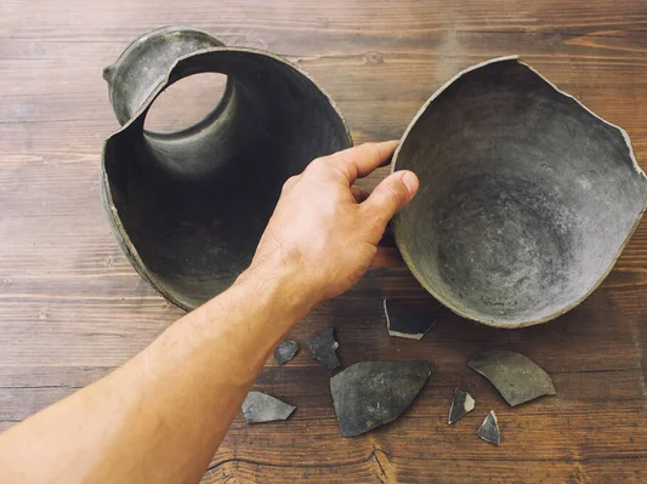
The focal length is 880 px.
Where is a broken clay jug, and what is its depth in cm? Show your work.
Location: (206, 160)
Opposite edges: (153, 284), (250, 49)
Size in pixels = sqrt((250 - 153)**2 + (284 - 49)**2) = 254 px
True size ~ 24.4 cm
Distance = focal length * true size / size in pixels = 880 * 24.4 / 254 = 84.5 cm
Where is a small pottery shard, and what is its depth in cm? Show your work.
Location: (375, 393)
Opposite edges: (336, 413), (429, 366)
Size in pixels = sqrt((429 - 336)**2 + (413 - 366)**2) = 104 px
True size ~ 9.8 cm
Distance = focal length * true size / size in pixels = 880 * 9.8 / 104 = 82.9 cm
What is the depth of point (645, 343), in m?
0.862
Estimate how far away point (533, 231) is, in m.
0.886
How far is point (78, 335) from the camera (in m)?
0.877
